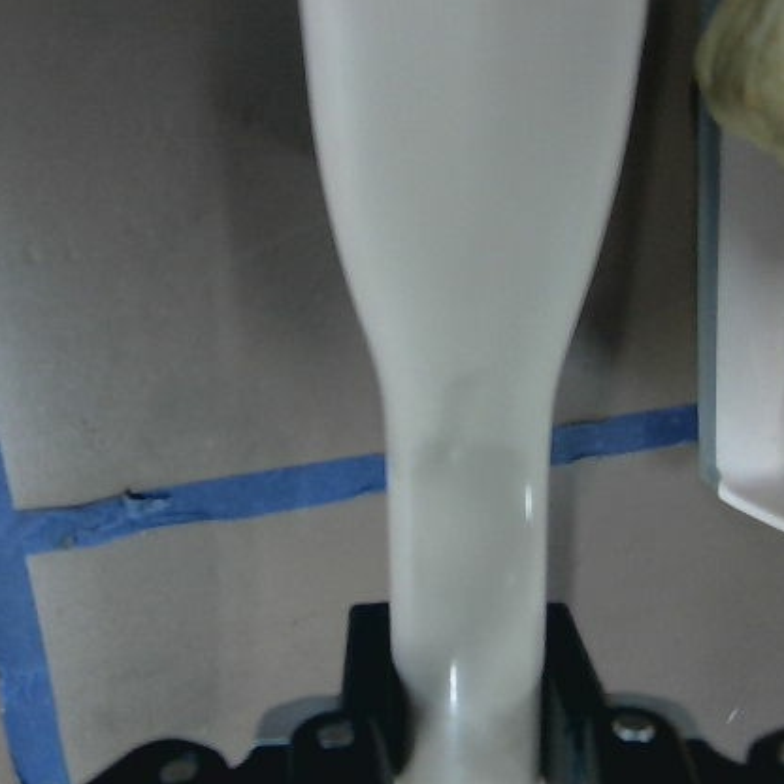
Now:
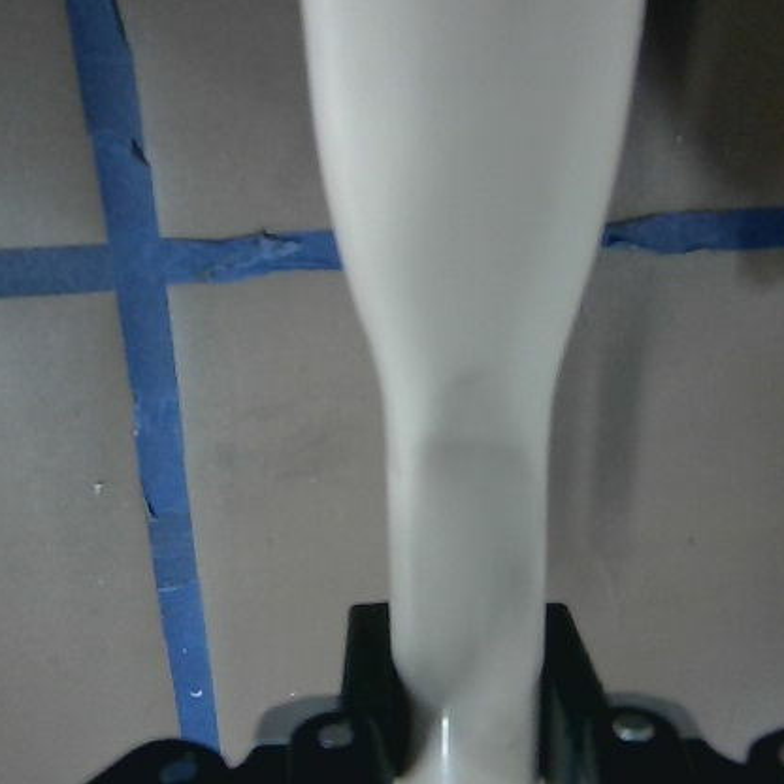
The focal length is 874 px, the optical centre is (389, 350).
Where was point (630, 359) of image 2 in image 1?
hidden
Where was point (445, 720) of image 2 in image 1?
moved
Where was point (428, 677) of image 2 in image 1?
moved
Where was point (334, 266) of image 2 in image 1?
[210, 516]
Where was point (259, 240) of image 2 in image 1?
[123, 501]
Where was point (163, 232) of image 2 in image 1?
[17, 505]
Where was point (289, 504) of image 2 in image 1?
hidden
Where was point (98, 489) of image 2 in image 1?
out of view
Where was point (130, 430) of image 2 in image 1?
out of view
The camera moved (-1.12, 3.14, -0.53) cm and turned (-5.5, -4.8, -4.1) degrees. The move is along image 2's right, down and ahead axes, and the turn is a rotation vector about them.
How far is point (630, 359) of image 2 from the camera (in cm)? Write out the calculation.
Same point in image 1: hidden, so can't triangulate
Depth by eye ≈ 20.6 cm
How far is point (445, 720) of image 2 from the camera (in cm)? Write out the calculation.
Same point in image 1: it moved, so can't triangulate
Depth by eye ≈ 13.3 cm
